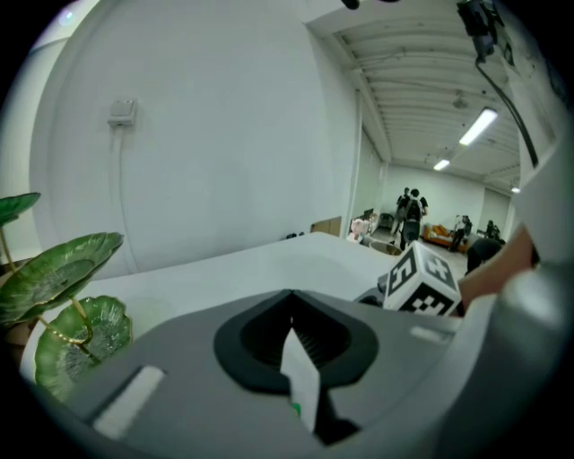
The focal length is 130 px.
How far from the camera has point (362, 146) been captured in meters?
2.226

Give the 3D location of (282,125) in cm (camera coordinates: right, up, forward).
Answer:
(-2.9, 54.1, 63.2)

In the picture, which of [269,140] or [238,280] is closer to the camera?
[238,280]

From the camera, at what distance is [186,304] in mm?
232

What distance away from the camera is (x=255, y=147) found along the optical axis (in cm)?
56.1

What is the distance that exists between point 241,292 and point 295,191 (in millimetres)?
671

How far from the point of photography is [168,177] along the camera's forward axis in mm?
353

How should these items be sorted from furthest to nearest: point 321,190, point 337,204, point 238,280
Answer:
point 337,204, point 321,190, point 238,280

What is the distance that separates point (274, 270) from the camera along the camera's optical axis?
0.399 m

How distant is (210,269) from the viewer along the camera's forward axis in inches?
14.35

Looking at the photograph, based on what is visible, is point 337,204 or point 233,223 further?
point 337,204

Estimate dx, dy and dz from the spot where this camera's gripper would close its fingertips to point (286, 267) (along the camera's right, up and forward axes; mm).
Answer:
(-14, -81, 307)

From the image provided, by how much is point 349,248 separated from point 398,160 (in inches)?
214.57

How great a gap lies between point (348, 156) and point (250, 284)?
5.178ft

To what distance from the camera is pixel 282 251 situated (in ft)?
1.708

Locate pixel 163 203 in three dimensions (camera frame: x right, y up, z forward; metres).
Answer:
(-0.426, 0.073, 0.363)

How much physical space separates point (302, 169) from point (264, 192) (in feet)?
1.107

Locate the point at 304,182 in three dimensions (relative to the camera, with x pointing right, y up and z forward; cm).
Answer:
(10.8, 28.6, 87.5)

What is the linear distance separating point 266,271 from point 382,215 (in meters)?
5.442

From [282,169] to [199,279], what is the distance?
2.102 feet

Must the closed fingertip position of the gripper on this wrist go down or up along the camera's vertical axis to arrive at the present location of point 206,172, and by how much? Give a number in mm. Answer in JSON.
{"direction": "up", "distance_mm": 252}

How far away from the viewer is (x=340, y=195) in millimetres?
1371

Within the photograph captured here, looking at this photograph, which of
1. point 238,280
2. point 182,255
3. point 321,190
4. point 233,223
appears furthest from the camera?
point 321,190

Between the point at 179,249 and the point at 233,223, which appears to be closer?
the point at 179,249

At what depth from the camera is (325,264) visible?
450 mm

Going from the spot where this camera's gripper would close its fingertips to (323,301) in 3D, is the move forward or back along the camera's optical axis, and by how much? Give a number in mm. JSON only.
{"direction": "back", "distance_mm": 29}

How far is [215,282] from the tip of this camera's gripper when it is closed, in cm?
30.3
